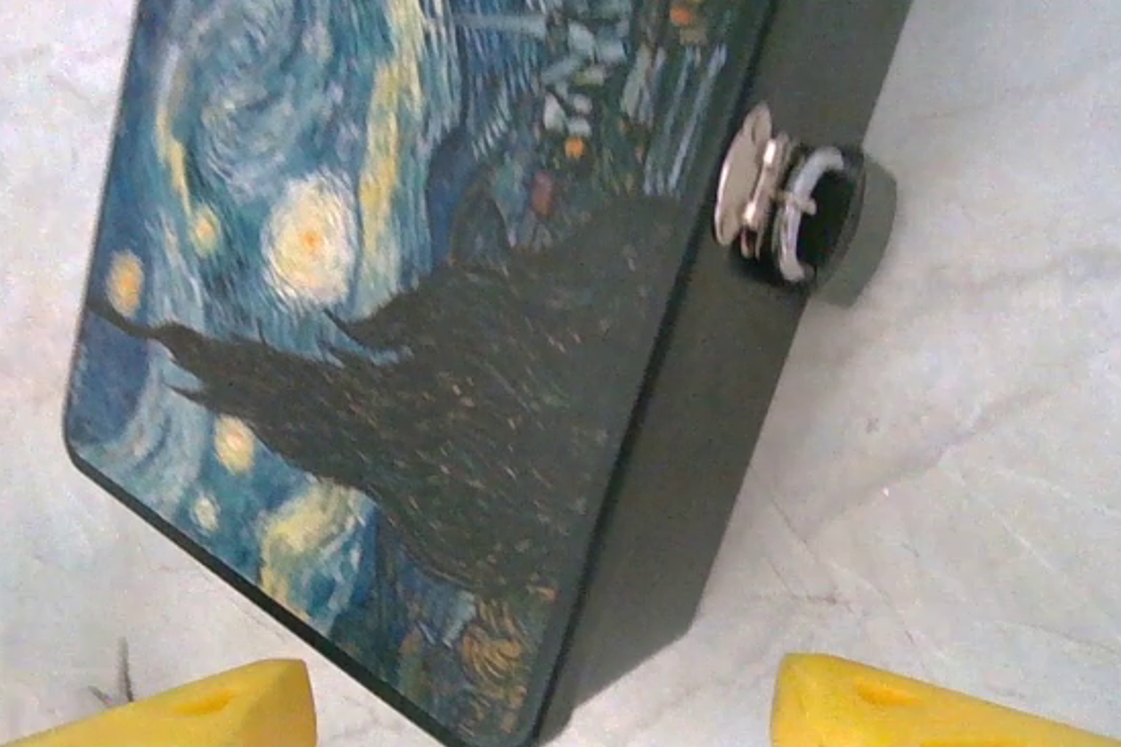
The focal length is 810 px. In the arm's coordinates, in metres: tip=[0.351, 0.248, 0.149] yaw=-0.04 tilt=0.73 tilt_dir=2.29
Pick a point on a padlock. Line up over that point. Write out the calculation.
Padlock: at (813, 221)
Going straight down, the gripper lands at: (810, 553)
Gap right in the picture ≈ 0.014 m
Gap up in the picture ≈ 0.074 m
Picture right, in the arm's axes = (cos(yaw), sin(yaw)) = (cos(-0.04), sin(-0.04)) = (0.999, -0.040)
Picture up, in the arm's axes = (-sin(yaw), cos(yaw)) = (0.040, 0.999)
Move = gap right × picture right + gap up × picture up = 0.014 × (0.999, -0.040) + 0.074 × (0.040, 0.999) = (0.017, 0.073) m
Target = tip + move = (0.351, 0.248) + (0.017, 0.073) = (0.368, 0.321) m
Distance to move = √(0.017² + 0.073²) = 0.075 m
Lined up before moving (within 0.02 m)? 0.075 ≥ 0.02, so no
